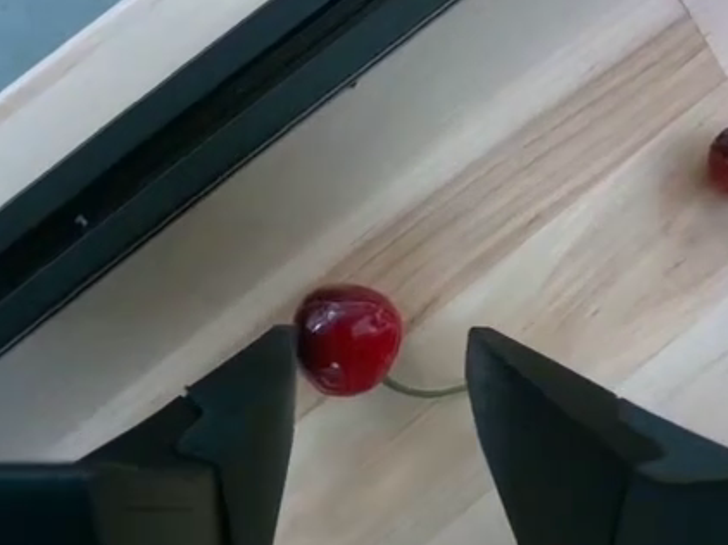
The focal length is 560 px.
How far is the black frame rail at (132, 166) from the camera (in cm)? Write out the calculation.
Actual size ≈ 2.1 cm
Edges: (104, 129), (172, 218)
Apparent size = sqrt((172 - 104)^2 + (218 - 129)^2) = 112 px
Distance from the camera = focal length * actual size / apparent size = 560 * 2.1 / 112 = 10.5 cm
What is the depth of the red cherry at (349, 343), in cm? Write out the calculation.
Actual size ≈ 2.3 cm
Edges: (349, 285), (349, 395)
Apparent size = 395 - 285 = 110 px
Distance from the camera = focal length * actual size / apparent size = 560 * 2.3 / 110 = 11.7 cm
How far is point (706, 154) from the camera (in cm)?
13.4
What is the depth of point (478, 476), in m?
0.136
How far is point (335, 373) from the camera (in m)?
0.113
